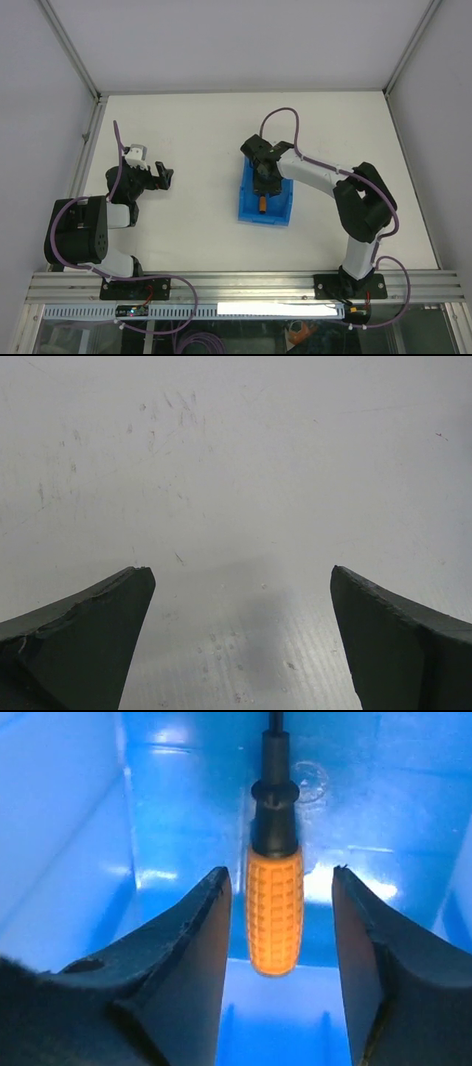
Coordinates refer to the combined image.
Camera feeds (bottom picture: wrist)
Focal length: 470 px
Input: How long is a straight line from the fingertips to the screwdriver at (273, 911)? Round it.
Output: Around 2 centimetres.
